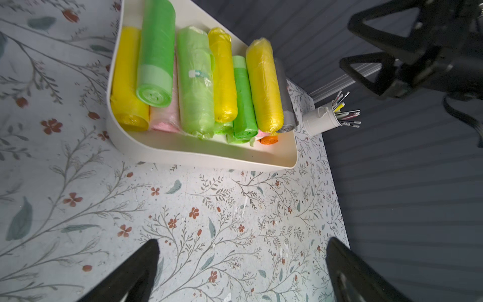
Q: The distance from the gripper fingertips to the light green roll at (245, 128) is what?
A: 21.9 centimeters
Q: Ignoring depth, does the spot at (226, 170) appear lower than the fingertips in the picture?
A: no
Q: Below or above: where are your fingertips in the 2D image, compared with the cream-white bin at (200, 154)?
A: below
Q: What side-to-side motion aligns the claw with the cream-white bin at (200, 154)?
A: left: 5.2 centimeters
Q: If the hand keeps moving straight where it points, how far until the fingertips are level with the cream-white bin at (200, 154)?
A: 12.8 centimeters
